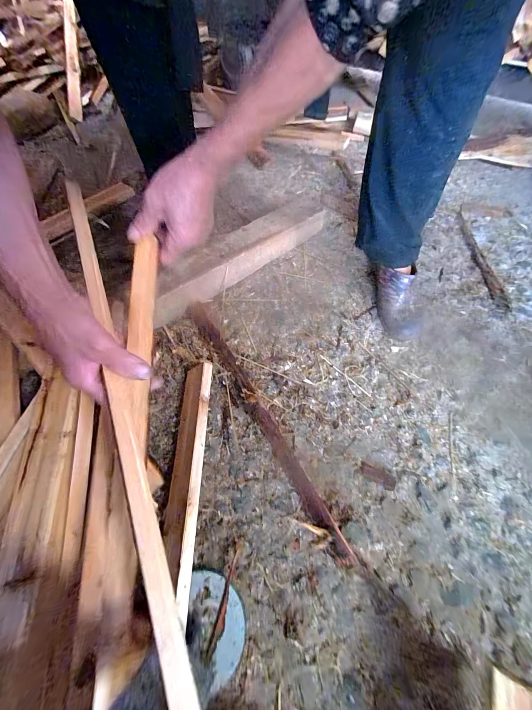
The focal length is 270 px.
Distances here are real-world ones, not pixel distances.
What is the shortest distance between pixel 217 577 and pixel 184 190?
0.462 metres

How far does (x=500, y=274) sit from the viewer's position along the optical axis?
1.911ft

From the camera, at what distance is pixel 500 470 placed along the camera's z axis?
0.416 meters

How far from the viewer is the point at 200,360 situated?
0.462 m

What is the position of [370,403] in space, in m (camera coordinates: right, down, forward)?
(0.179, 0.083, 0.463)

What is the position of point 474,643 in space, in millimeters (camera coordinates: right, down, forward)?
(251, 347, 325)

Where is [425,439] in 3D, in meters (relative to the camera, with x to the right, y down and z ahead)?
(0.259, 0.137, 0.437)

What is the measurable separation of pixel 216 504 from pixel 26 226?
0.387 m

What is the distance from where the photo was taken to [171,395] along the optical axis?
463mm

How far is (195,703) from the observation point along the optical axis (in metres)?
0.173

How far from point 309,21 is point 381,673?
64.0 cm

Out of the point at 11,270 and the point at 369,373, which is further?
the point at 369,373

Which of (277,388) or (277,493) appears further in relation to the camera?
(277,388)

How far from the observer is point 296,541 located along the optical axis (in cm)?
37.4

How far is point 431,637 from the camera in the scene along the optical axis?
32.7 centimetres

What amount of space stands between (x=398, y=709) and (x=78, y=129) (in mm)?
1441

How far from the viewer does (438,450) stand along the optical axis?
43.0 cm

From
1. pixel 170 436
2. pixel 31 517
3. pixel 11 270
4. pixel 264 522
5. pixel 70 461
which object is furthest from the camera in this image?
pixel 170 436

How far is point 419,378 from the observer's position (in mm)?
483

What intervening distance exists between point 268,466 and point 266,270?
39.6cm

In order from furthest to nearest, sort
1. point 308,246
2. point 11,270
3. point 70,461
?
point 308,246, point 70,461, point 11,270

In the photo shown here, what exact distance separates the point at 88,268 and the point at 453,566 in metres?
0.603
